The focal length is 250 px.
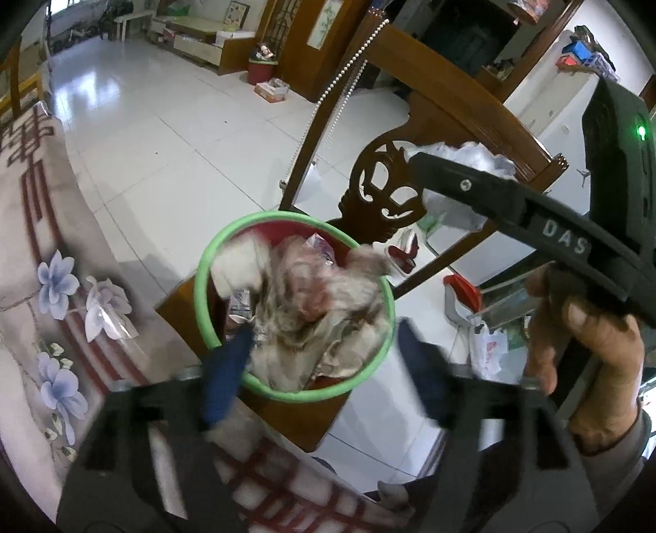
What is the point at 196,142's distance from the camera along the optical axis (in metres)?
1.210

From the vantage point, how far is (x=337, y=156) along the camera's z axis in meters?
1.585

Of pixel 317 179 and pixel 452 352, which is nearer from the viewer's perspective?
pixel 317 179

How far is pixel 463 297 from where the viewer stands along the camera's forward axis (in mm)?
1265

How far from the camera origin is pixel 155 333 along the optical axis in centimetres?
15.8

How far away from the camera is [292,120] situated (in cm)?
162.4

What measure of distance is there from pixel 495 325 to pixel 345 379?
4.275 ft

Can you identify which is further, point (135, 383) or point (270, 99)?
point (270, 99)

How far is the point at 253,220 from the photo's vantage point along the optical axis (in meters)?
0.314

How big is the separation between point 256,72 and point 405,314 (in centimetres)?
208.0

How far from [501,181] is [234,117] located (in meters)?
1.771

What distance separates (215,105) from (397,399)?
2082 mm

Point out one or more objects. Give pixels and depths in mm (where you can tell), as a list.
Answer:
- green-rimmed red bin (205, 304): 234 mm
- brown-red crumpled paper (316, 312)
- patterned table (45, 295)

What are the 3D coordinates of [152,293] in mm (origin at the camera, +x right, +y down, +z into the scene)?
(-655, 138, 782)

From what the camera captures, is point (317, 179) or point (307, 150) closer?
point (307, 150)

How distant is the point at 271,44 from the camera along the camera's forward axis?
1.572 metres

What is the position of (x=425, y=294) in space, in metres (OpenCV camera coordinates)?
(0.533, 0.201, 1.268)

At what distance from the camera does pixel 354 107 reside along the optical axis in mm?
2100
